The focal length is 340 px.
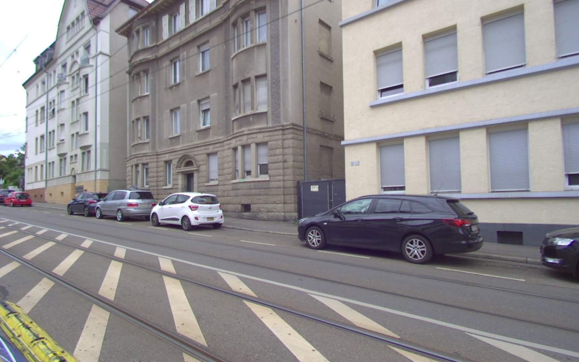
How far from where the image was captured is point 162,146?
2198cm

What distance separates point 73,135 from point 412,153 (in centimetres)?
3170

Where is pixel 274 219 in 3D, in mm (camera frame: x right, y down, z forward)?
(-707, 1704, 15345)

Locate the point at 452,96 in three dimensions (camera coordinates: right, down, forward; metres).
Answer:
(5.03, -2.54, 10.68)

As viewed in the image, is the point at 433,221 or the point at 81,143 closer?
the point at 433,221

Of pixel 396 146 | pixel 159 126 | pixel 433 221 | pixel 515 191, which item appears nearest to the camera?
pixel 433 221

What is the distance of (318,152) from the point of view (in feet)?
55.6

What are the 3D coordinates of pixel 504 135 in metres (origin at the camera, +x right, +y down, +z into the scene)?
(6.19, -1.26, 10.02)

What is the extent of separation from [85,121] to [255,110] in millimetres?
23008

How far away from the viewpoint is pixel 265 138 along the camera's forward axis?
52.0ft

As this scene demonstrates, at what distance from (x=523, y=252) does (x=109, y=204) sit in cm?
1739

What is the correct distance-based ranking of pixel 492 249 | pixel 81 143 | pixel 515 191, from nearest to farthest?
pixel 492 249
pixel 515 191
pixel 81 143

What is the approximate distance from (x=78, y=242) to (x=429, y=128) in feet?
36.1

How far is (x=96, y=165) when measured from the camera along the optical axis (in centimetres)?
2749

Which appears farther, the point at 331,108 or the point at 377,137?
the point at 331,108

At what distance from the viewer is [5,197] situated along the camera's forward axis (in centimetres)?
3207

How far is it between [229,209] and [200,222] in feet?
14.4

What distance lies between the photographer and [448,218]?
698 centimetres

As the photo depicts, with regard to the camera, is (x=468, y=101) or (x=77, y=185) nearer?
(x=468, y=101)

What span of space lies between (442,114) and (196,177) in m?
13.5

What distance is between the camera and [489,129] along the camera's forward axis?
1020 cm

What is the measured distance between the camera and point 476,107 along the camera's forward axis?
10.3 meters

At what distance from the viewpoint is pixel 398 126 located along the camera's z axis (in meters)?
11.7
